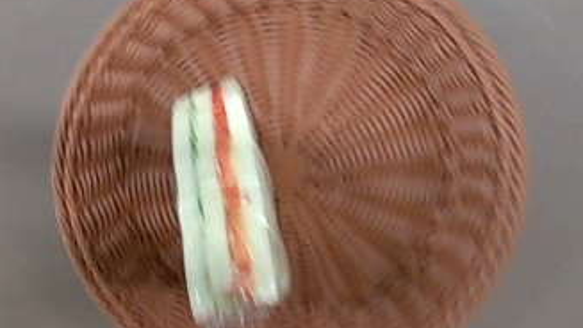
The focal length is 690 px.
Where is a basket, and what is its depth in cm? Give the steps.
Pixel: (391, 164)
Edges: (79, 272), (500, 62)
Size in pixels = sqrt((500 - 79)**2 + (272 - 62)**2) = 470 px
Actual size ~ 29.2 cm
Distance = focal length * actual size / size in pixels = 690 * 29.2 / 470 = 42.9 cm
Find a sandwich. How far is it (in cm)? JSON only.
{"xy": [227, 202], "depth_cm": 39.5}
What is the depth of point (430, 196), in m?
0.466
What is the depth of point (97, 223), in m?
0.458
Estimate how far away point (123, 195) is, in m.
0.479
